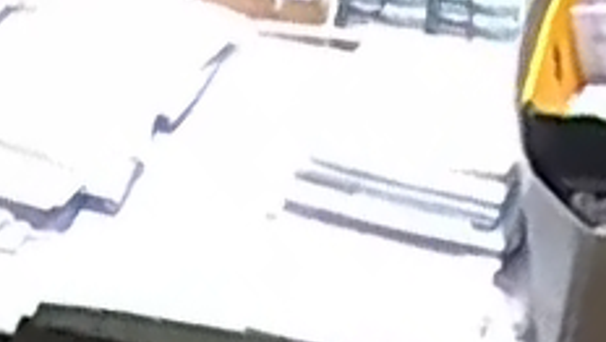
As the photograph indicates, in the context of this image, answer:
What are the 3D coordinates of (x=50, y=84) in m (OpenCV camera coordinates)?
(-0.162, -0.055, 0.967)

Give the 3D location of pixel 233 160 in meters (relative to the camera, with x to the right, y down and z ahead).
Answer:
(-0.042, -0.006, 0.924)

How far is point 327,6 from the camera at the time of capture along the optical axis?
113.9cm

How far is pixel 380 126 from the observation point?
982mm

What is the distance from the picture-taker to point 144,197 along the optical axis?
2.940ft

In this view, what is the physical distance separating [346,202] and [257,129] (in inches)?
3.84

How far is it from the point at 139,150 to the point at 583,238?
0.312 m

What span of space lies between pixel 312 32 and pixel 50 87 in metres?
0.231

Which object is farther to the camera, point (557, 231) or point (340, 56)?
point (340, 56)

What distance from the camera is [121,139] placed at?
0.926 m

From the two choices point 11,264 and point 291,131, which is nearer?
point 11,264

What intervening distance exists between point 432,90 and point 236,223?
210 millimetres

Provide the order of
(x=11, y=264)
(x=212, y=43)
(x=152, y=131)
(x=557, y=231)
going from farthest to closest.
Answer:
(x=212, y=43) > (x=152, y=131) > (x=11, y=264) > (x=557, y=231)

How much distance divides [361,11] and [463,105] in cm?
18.9

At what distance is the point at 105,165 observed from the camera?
2.932ft

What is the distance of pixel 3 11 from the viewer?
1.075 m

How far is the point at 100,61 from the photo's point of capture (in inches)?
39.47

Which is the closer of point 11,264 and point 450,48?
point 11,264

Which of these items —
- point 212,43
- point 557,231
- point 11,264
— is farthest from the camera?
point 212,43

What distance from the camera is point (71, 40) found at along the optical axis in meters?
1.026

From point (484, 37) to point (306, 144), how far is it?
9.31 inches

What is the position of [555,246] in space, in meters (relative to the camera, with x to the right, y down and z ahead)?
(0.119, 0.035, 0.729)

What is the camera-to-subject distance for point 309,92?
1.019 m
